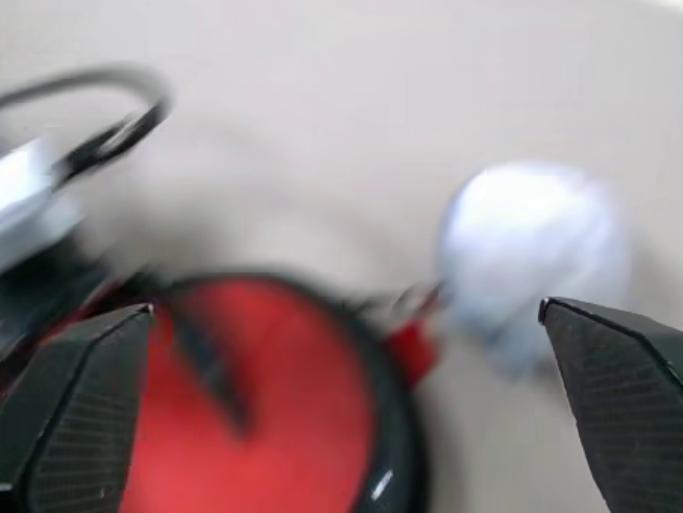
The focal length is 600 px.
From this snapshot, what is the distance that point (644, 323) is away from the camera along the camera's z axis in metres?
0.088

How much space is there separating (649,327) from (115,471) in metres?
0.077

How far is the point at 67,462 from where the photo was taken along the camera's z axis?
0.210 ft

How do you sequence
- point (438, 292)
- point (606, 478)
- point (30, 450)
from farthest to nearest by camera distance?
point (438, 292) → point (606, 478) → point (30, 450)

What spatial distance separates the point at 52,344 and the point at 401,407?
0.174 metres

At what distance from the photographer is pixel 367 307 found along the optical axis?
10.89 inches

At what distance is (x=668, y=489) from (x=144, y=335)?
0.078 m

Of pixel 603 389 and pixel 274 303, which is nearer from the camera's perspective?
pixel 603 389

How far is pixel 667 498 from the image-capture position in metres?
0.075

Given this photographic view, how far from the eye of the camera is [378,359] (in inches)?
9.63

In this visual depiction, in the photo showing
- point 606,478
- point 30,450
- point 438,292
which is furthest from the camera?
point 438,292

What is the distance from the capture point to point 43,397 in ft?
0.215

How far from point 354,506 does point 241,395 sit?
0.061 metres

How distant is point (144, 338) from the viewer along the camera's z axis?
3.90 inches

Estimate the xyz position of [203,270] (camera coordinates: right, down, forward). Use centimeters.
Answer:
(-7.1, 0.7, 30.5)

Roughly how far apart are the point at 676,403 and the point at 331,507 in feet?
0.536

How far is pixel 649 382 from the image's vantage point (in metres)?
0.078

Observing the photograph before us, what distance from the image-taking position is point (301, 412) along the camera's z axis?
0.233 m

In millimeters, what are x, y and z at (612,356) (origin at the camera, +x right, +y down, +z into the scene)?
(38, 14, 87)

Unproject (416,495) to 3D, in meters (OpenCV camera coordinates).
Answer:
(0.027, 0.086, 0.217)

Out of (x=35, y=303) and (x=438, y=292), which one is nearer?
(x=35, y=303)

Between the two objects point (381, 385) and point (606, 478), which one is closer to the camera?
point (606, 478)

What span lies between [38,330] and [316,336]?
4.29 inches
